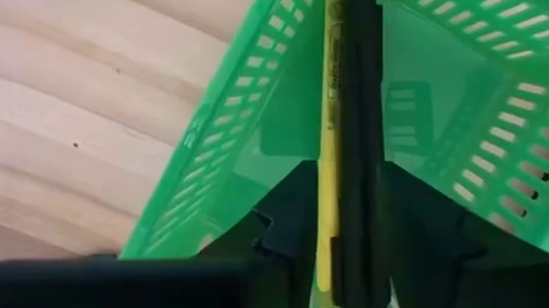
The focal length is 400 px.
<question>Along the viewing direction, how far away is the yellow pen near (329, 106) in centimeters?</question>
<answer>14.3 centimetres</answer>
<question>how much further does the gripper need to advance to be level with the dark pen near (363, 106)
(Unit: centimeters)</question>
<answer>3.5 centimetres</answer>
<question>Is the dark pen near (363, 106) on the gripper's line, within 2.4 centimetres? Reply YES or NO.</question>
<answer>YES</answer>
<question>how much to nudge the hand left or right for the yellow pen near (329, 106)
(Unit: centimeters)</question>
<answer>Left by 0.5 centimetres</answer>
